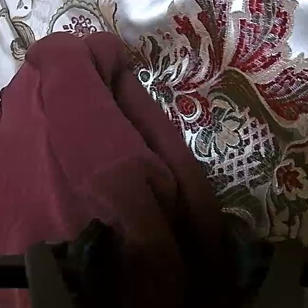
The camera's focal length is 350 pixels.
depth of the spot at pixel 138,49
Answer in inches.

It's roughly 8.8 in from the lens.

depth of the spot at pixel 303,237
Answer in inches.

It's roughly 5.2 in from the lens.

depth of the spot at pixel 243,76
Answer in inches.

It's roughly 5.8 in from the lens.

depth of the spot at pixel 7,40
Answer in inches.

It's roughly 13.3 in from the lens.

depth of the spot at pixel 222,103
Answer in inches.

It's roughly 6.8 in from the lens.

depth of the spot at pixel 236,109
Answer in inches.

It's roughly 6.6 in from the lens.

